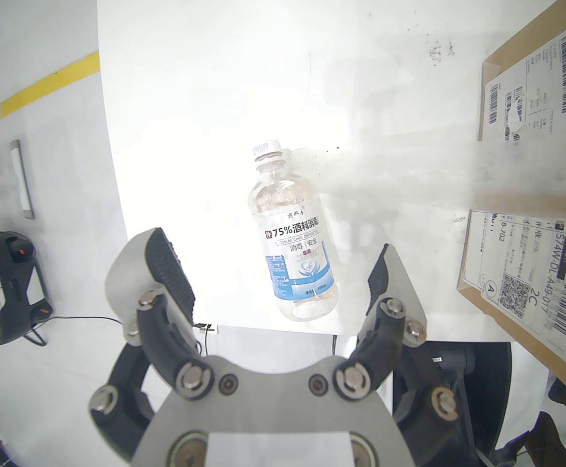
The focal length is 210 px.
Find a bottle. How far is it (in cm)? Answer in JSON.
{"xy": [285, 206], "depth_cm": 18.5}
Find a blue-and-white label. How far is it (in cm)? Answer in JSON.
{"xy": [293, 235], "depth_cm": 18.9}
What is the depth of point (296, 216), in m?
0.19
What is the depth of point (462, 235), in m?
0.22
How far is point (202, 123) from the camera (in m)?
0.25
